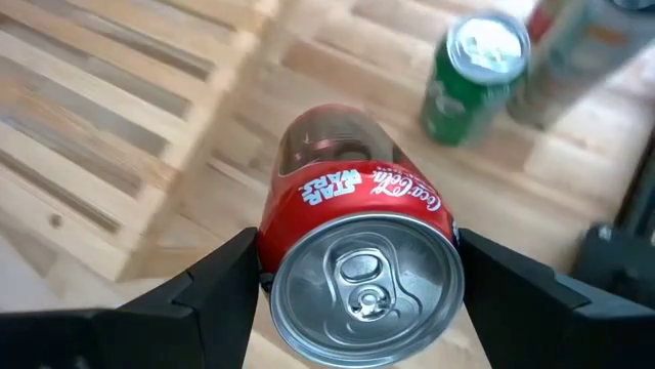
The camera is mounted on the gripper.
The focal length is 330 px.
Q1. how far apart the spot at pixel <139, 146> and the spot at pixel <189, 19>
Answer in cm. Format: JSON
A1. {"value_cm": 9.3}

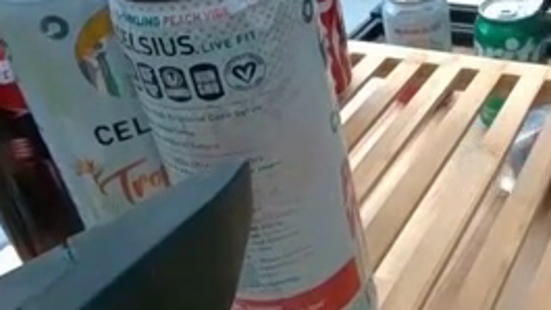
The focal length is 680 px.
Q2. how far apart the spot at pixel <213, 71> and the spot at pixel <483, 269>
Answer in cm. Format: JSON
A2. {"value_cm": 16.0}

